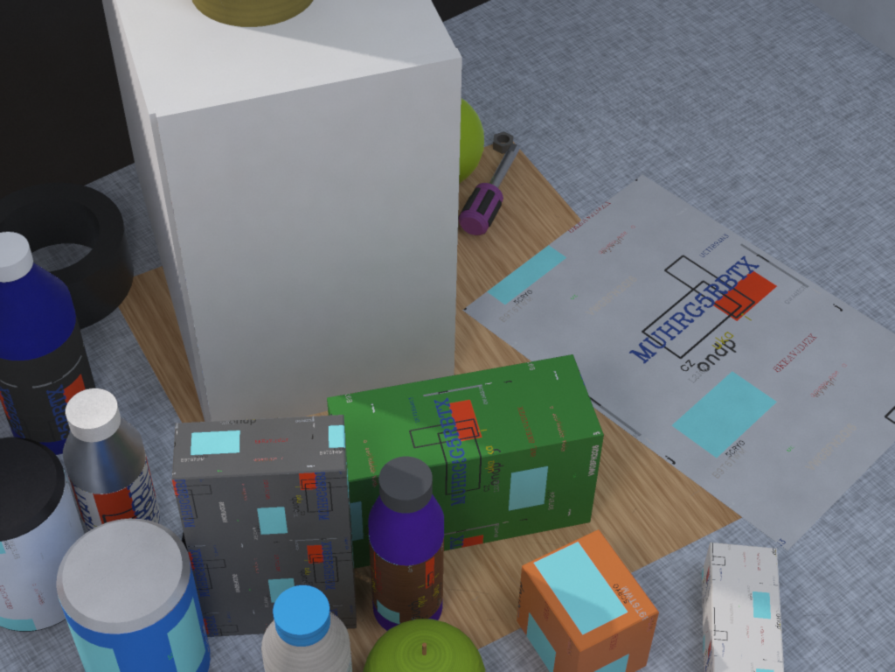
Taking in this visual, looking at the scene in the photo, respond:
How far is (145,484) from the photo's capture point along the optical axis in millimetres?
905

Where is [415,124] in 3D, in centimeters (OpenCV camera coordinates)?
(-1.9, -12.3, 85.3)

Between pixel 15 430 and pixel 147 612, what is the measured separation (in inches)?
9.77

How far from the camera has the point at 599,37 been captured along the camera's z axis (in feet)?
4.282

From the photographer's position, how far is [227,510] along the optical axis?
80.5 centimetres

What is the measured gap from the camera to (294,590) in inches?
30.99

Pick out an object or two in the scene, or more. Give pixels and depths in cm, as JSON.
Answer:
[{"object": "box", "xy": [480, 449], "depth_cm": 88.4}, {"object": "bottle", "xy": [107, 462], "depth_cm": 86.9}]

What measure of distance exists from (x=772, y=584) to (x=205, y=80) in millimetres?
453

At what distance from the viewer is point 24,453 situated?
2.831 ft

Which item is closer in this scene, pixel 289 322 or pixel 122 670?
pixel 122 670

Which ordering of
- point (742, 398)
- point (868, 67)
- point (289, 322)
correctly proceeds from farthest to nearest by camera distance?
point (868, 67) > point (742, 398) > point (289, 322)

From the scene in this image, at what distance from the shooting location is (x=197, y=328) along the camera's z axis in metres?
0.922

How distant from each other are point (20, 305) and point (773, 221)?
58.4 centimetres

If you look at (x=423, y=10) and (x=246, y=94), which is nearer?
(x=246, y=94)

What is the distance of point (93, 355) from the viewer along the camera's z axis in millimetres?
1056

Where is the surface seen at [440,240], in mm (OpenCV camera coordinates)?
(-5, -61, 932)

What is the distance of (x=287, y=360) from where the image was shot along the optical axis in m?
0.972

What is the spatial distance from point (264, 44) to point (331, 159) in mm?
76
